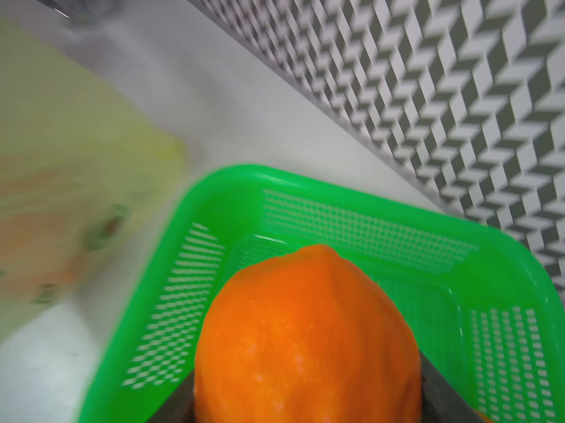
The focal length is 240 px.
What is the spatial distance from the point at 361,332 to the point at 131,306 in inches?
7.83

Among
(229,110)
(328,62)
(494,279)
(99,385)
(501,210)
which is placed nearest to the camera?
(99,385)

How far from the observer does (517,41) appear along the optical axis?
0.675ft

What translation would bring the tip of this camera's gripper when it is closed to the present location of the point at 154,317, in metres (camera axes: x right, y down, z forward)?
(-0.116, 0.032, 0.114)

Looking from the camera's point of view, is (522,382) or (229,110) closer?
(522,382)

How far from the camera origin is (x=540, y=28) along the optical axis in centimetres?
19.2

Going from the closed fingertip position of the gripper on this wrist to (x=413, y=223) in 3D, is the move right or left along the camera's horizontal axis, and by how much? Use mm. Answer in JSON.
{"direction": "right", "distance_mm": 125}

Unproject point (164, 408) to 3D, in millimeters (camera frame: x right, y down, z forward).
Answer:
(-31, 48, 62)

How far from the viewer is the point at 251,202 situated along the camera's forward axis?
0.262 m

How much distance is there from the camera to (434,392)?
63 mm

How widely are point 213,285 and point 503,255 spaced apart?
307mm

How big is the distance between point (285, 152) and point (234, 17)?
29.1 cm

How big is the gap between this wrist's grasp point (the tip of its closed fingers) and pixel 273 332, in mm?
42

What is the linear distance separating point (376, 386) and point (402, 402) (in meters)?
0.010

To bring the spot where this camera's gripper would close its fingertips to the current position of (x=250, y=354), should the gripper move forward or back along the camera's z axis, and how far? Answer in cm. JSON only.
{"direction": "back", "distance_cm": 3.4}

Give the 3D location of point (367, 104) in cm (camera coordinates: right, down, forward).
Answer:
(12.8, -14.9, 35.4)

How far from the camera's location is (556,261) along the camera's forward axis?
26.7cm

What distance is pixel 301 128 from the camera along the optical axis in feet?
1.374

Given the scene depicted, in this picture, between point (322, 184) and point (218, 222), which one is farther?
point (218, 222)

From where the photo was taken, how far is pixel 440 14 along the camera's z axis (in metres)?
0.237

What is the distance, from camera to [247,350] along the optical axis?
0.197 feet

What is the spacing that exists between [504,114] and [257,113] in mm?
337

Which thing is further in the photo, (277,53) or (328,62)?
(277,53)

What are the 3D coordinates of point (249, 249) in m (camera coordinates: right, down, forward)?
(-0.041, 0.046, 0.303)

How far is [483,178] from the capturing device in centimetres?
28.4

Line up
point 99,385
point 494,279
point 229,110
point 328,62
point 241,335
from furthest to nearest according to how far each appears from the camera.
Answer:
point 229,110, point 328,62, point 494,279, point 99,385, point 241,335

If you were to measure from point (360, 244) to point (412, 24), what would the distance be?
234 mm
